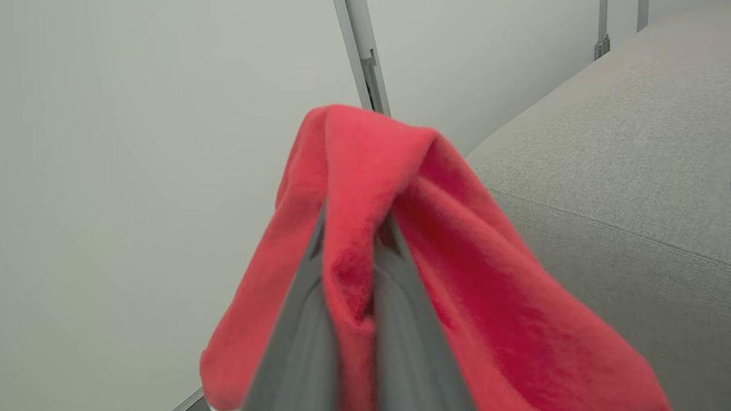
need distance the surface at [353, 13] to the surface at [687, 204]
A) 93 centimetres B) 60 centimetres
B) 60 centimetres
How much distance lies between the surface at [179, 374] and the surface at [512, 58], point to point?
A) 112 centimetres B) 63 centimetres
A) 112 centimetres
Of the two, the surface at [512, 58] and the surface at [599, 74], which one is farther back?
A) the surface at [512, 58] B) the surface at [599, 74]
A) the surface at [512, 58]
